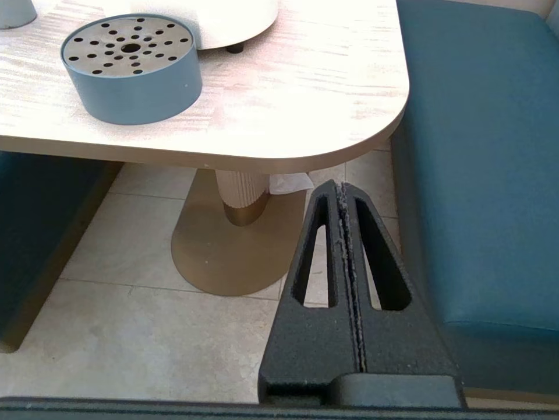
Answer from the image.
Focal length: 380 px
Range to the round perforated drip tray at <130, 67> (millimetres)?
341 millimetres
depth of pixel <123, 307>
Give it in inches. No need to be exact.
40 inches
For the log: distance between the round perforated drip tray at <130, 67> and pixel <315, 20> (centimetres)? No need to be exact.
26 centimetres
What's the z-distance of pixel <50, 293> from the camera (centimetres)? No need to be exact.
104 centimetres
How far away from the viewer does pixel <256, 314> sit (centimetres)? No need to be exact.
100 centimetres
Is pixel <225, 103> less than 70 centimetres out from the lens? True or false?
true
